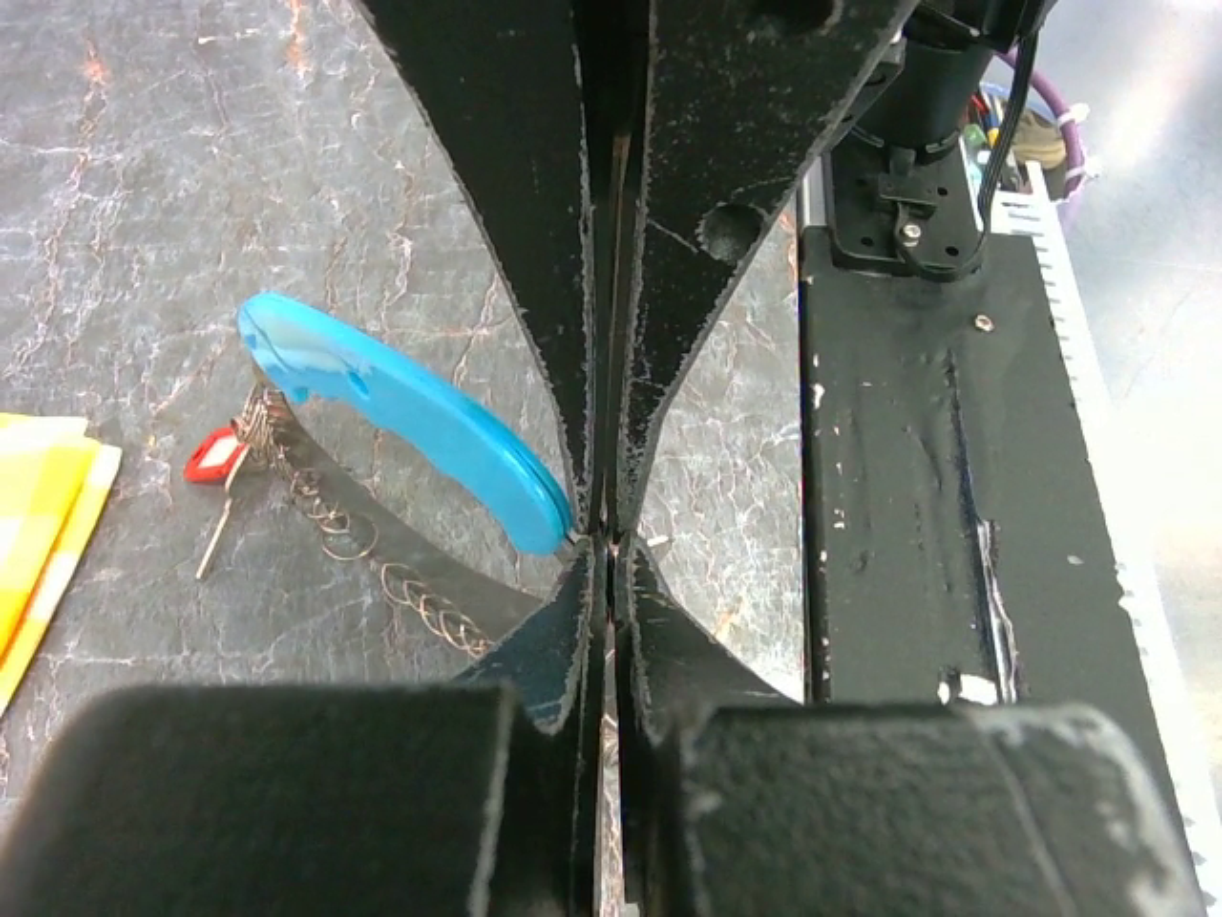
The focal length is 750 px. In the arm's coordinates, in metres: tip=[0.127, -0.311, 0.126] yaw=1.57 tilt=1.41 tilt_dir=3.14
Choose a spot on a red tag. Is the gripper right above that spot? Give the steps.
Red tag: pixel (218, 453)
Going straight down, the gripper lands at: (613, 554)
Error right in the picture ~ -0.147 m
Error up in the picture ~ 0.084 m
Picture right, in the arm's axes = (cos(yaw), sin(yaw)) = (cos(1.57), sin(1.57)) = (0.001, 1.000)
Picture up, in the arm's axes = (-sin(yaw), cos(yaw)) = (-1.000, 0.001)
Move = error right * picture right + error up * picture up = -0.147 * (0.001, 1.000) + 0.084 * (-1.000, 0.001) = (-0.084, -0.147) m
Target = tip + move = (0.127, -0.311) + (-0.084, -0.147) = (0.043, -0.458) m
Length of the move = sqrt((-0.084)**2 + (-0.147)**2) = 0.169 m
Lined up (within 0.02 m)? 0.169 >= 0.02, so no
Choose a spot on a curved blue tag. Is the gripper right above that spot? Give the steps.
Curved blue tag: pixel (531, 514)
Going straight down, the gripper lands at: (613, 554)
Error right in the picture ~ -0.017 m
Error up in the picture ~ 0.006 m
Picture right, in the arm's axes = (cos(yaw), sin(yaw)) = (cos(1.57), sin(1.57)) = (0.001, 1.000)
Picture up, in the arm's axes = (-sin(yaw), cos(yaw)) = (-1.000, 0.001)
Move = error right * picture right + error up * picture up = -0.017 * (0.001, 1.000) + 0.006 * (-1.000, 0.001) = (-0.006, -0.017) m
Target = tip + move = (0.127, -0.311) + (-0.006, -0.017) = (0.121, -0.328) m
Length of the move = sqrt((-0.006)**2 + (-0.017)**2) = 0.018 m
Lined up (within 0.02 m)? 0.018 < 0.02, so yes
